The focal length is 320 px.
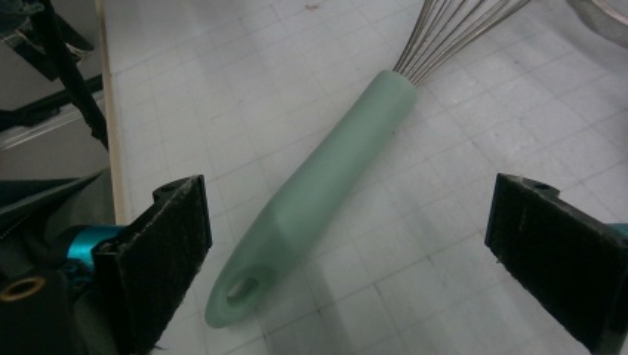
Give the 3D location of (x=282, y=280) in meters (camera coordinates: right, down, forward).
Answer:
(-0.014, 0.044, 0.135)

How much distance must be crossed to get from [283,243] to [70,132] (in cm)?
137.8

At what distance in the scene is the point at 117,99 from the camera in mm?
209

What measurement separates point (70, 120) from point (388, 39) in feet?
4.581

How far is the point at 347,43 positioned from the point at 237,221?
12.4cm

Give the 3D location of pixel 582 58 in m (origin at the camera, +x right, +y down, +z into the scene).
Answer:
(0.134, -0.059, 0.159)

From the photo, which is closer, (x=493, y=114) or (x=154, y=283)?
(x=154, y=283)

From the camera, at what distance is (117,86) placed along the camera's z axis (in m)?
0.216

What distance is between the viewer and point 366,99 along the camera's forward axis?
0.457 feet

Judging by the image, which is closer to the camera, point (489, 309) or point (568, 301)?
point (568, 301)

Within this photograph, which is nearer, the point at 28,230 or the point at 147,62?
the point at 147,62

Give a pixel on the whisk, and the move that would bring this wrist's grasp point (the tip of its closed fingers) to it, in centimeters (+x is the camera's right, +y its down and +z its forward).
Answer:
(319, 185), offset (-0.7, -0.3, 1.5)

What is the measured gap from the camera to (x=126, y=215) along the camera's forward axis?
165 millimetres

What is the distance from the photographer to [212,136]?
17.9 centimetres

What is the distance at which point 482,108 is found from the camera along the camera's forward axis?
156 millimetres

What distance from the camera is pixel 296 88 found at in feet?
0.606

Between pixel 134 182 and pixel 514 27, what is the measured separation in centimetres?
22.6

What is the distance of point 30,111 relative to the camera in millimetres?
1172
